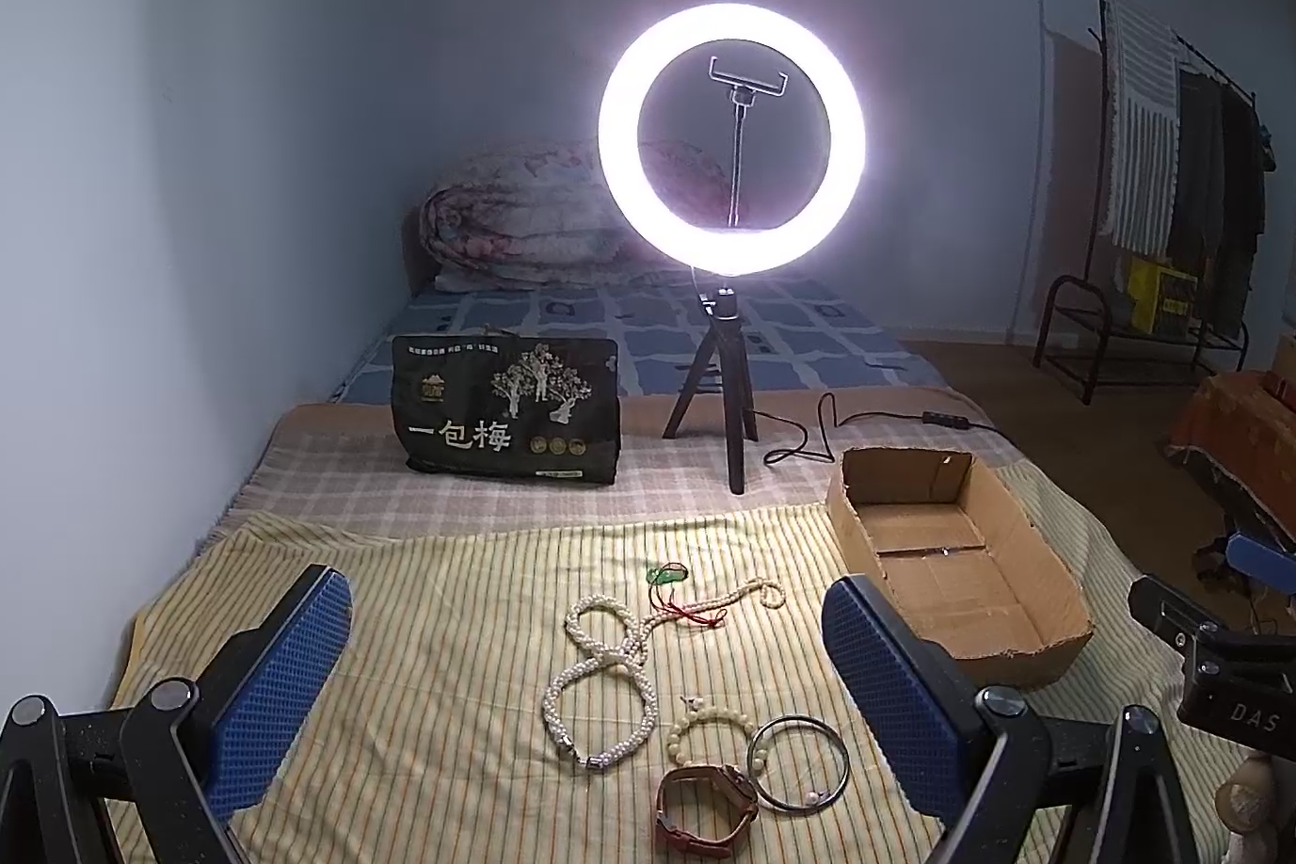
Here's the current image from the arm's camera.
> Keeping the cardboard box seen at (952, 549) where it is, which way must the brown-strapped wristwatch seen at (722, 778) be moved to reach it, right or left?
Right.
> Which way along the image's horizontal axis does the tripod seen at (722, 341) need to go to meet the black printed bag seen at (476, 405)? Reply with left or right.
Left.
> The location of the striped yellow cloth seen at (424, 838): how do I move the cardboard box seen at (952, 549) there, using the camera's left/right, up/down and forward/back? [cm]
Left: 43.5 centimetres, down: 11.8 centimetres and back: 18.9 centimetres.
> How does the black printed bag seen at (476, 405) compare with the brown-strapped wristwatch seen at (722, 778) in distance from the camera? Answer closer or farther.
Farther.
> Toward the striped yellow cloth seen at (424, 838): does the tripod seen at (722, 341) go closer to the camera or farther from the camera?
Closer.
